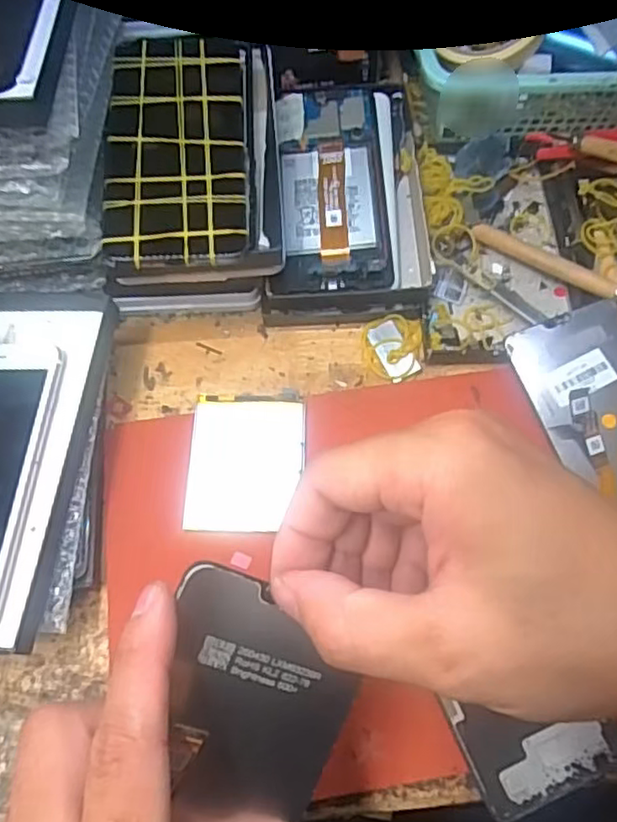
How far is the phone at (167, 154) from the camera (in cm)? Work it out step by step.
Edge pixels: (185, 37), (185, 265)
True size across the view ≈ 12.8 cm
Size in the image = 265 - 37 = 228 px
Focal length ≈ 650 px
Distance = focal length · true size / size in the image = 650 · 12.8 / 228 = 36.5 cm
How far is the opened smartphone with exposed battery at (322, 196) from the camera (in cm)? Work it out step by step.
Edge pixels: (314, 91), (331, 292)
True size across the view ≈ 12.9 cm
Size in the image = √((331 - 314)² + (292 - 91)²) = 202 px
Distance = focal length · true size / size in the image = 650 · 12.9 / 202 = 41.5 cm
